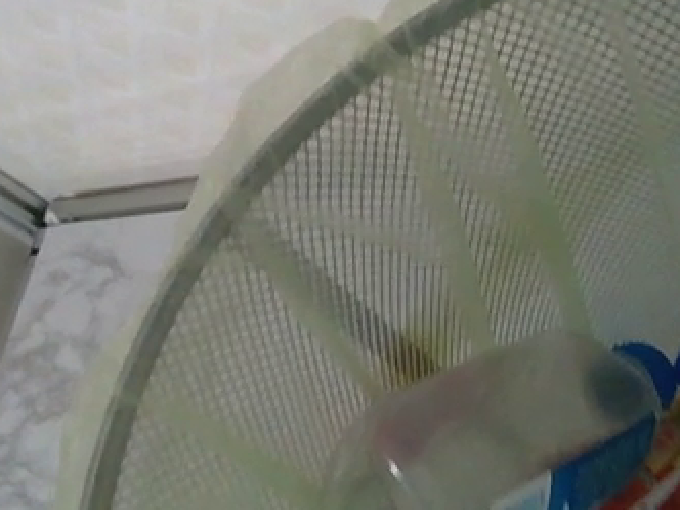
Q: How far is the bin at (x=257, y=363) from where the picture was taken? Roughly is fine.
A: The distance between the camera and the bin at (x=257, y=363) comes out to 22 centimetres.
Q: Does the camera see the spot at pixel (x=156, y=95) from a shorter distance than the spot at pixel (x=406, y=211)?
A: No
Q: What's the depth of the spot at pixel (x=244, y=457) in this frame? Roughly is fine.
A: Seen from the camera, the spot at pixel (x=244, y=457) lies at a depth of 22 centimetres.
Q: How far does the spot at pixel (x=541, y=181) lie from the point of view of this shot? Roughly is fine.
A: The scene depth at the spot at pixel (x=541, y=181) is 25 centimetres.
Q: Quick one: depth of the spot at pixel (x=384, y=468)? Roughly is fine.
A: The distance between the lens and the spot at pixel (x=384, y=468) is 23 centimetres.
Q: Quick one: depth of the spot at pixel (x=269, y=443)? Roughly is fine.
A: The depth of the spot at pixel (x=269, y=443) is 23 centimetres.
Q: Report the depth value at the spot at pixel (x=412, y=113). Roughly is fine.
A: The distance between the lens and the spot at pixel (x=412, y=113) is 21 centimetres.
